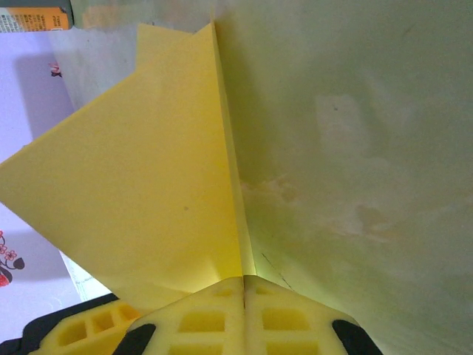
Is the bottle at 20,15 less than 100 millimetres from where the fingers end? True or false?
False.

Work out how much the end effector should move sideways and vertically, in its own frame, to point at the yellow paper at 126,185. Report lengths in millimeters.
44 millimetres left / 24 millimetres up.

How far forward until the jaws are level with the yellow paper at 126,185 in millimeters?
28 millimetres.

